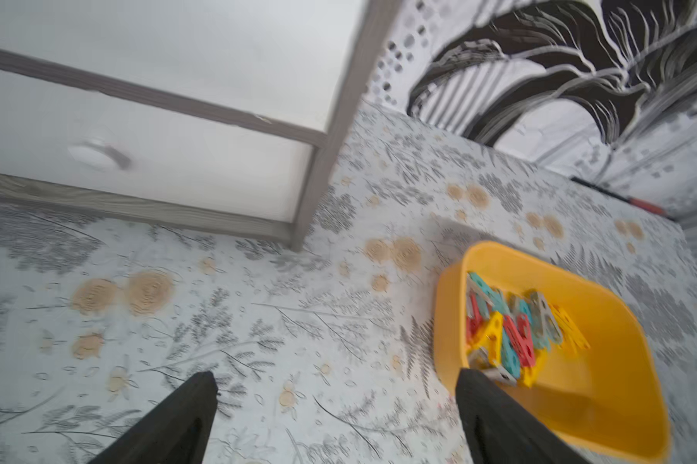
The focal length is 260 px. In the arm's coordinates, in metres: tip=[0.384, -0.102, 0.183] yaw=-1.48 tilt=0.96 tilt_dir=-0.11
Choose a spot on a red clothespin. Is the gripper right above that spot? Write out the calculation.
Red clothespin: at (525, 353)
Where the gripper would land: (279, 374)
Offset right in the image ≈ 0.274 m
Offset up in the image ≈ 0.017 m
Image right, in the arm's axes = (cos(yaw), sin(yaw)) = (cos(-1.48), sin(-1.48)) = (0.091, -0.996)
Image up, in the arm's axes = (-sin(yaw), cos(yaw)) = (0.996, 0.091)
Move = offset right · image right + offset up · image up = 0.274 · (0.091, -0.996) + 0.017 · (0.996, 0.091) = (0.042, -0.271) m
Goal = tip + move = (0.384, -0.102) + (0.042, -0.271) = (0.426, -0.373) m
Distance to move = √(0.042² + (-0.271)²) = 0.274 m
Lined up (within 0.02 m)? 0.274 ≥ 0.02, so no
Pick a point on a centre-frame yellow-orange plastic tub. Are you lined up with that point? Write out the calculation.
Centre-frame yellow-orange plastic tub: at (594, 397)
Where the gripper would land: (279, 374)
Offset right in the image ≈ 0.387 m
Offset up in the image ≈ -0.027 m
Image right, in the arm's axes = (cos(yaw), sin(yaw)) = (cos(-1.48), sin(-1.48)) = (0.091, -0.996)
Image up, in the arm's axes = (-sin(yaw), cos(yaw)) = (0.996, 0.091)
Move = offset right · image right + offset up · image up = 0.387 · (0.091, -0.996) + (-0.027) · (0.996, 0.091) = (0.008, -0.388) m
Goal = tip + move = (0.384, -0.102) + (0.008, -0.388) = (0.392, -0.490) m
Distance to move = √(0.008² + (-0.388)²) = 0.388 m
Lined up (within 0.02 m)? 0.388 ≥ 0.02, so no
